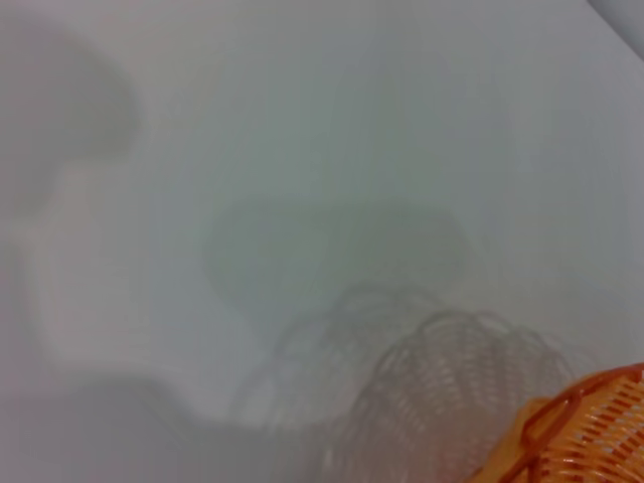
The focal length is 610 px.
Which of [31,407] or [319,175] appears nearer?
[31,407]

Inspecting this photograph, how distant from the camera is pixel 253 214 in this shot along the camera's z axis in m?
0.19

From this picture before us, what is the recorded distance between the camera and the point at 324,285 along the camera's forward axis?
8.22 inches

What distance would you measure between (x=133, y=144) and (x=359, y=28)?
0.11 metres

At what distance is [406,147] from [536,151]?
0.330 ft

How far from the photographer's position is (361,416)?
0.21 metres

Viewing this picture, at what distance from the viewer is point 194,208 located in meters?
0.18

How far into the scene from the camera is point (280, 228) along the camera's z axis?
200 mm

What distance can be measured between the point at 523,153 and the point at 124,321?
0.722 feet

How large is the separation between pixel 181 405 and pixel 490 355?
0.15m

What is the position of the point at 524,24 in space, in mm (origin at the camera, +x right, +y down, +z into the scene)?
(110, -115, 325)

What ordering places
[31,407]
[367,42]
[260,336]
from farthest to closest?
[367,42] → [260,336] → [31,407]

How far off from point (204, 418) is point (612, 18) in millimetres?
376

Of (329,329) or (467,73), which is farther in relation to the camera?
(467,73)

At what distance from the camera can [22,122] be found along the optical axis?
153mm

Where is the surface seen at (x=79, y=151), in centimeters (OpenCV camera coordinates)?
(-6.1, -2.4, 16.1)

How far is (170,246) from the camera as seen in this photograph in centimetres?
17.4

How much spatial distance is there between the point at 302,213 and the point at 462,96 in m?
0.12

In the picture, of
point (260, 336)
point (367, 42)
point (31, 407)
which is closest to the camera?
point (31, 407)

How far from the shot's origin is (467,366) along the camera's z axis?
252mm

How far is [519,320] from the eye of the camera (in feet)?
0.93

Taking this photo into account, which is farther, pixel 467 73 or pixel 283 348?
pixel 467 73

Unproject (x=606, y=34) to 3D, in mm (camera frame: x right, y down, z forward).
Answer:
(184, -132, 391)
